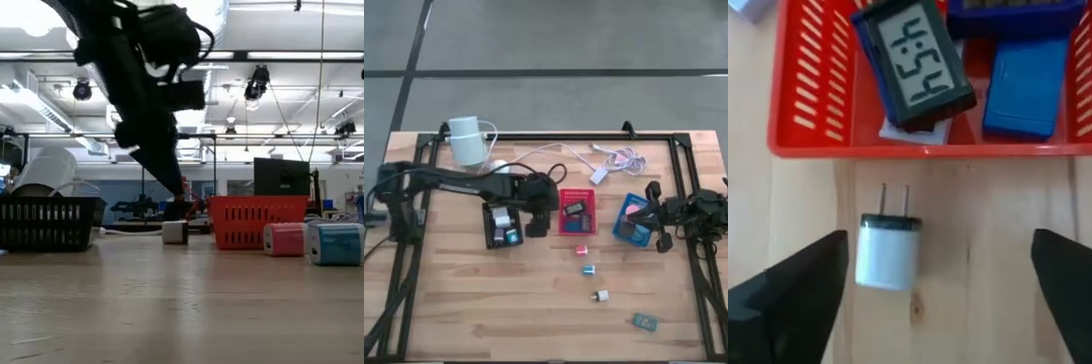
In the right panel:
Tell me the sideways distance I'd have to cover to line up with the small white plug block located at (888,250). Tell me briefly.
Looks like 2.2 cm left.
How far do you have to raise or lower the gripper, in its own frame, to point straight at the small display clock located at (913,63)? Tell me briefly.
5.7 cm up relative to the gripper axis.
Is the small display clock located at (913,63) rightward of where the gripper currently is?
no
Along the approach axis, how far is the small white plug block located at (888,250) ahead of the jaws? Tell me briefly.
It's 3.6 cm.
